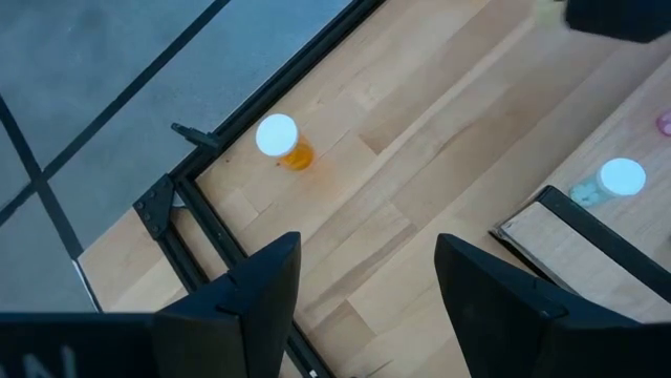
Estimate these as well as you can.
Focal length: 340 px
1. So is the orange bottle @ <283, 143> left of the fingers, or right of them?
left
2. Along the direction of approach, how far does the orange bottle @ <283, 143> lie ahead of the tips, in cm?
24.4
